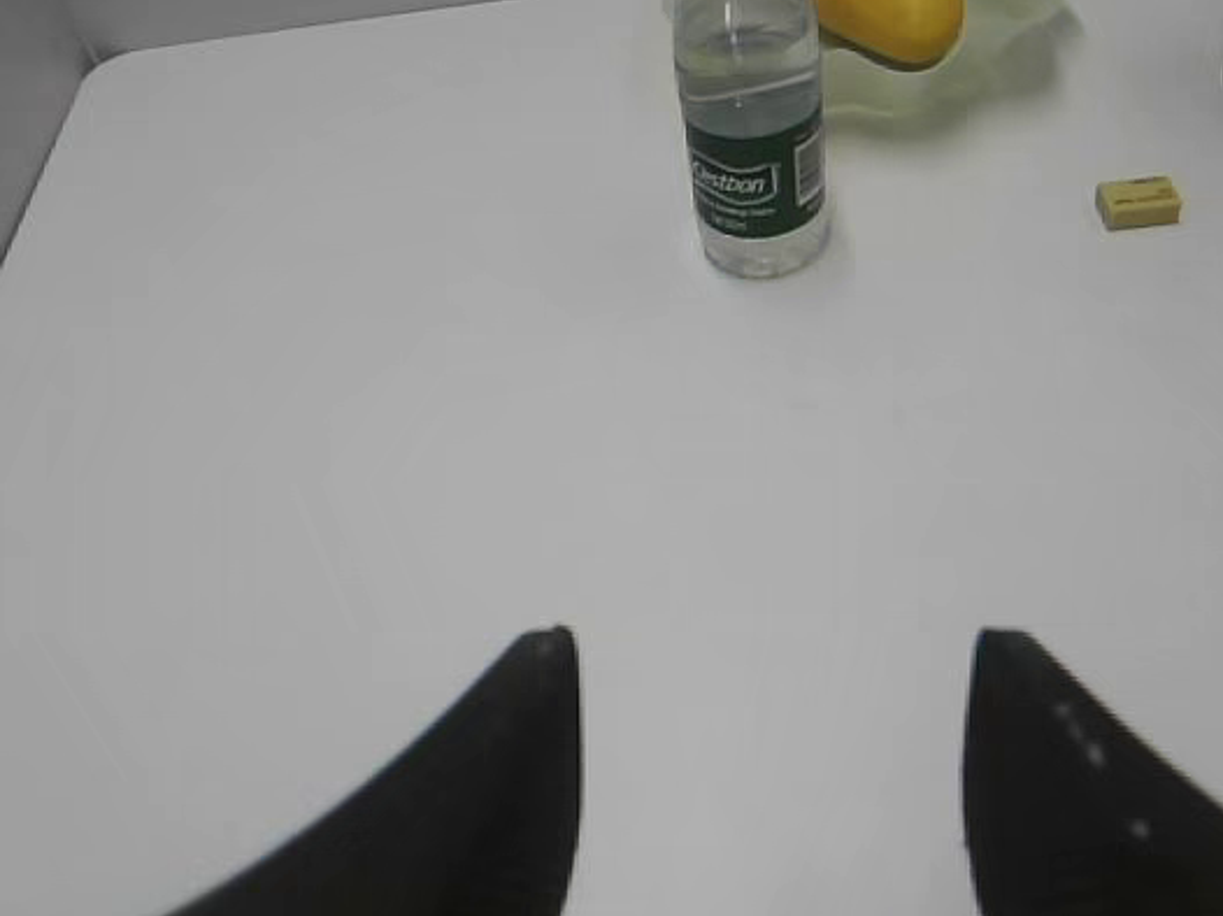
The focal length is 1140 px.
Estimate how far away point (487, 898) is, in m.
0.087
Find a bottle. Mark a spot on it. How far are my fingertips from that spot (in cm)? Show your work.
Where the fingertips would meet: at (764, 703), depth ≈ 12.0 cm
Bottle: at (749, 110), depth ≈ 45.0 cm
Ahead = object depth - fingertip depth = 45.0 - 12.0 = 33.0 cm
Right of the fingertips ≈ 0.0 cm
Down from the fingertips ≈ -14.7 cm
Total distance = √(ahead² + right² + down²) = √(33.0² + 0.0² + (-14.7)²) = 36.1 cm
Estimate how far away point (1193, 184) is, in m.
0.535
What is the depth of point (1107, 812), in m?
0.082
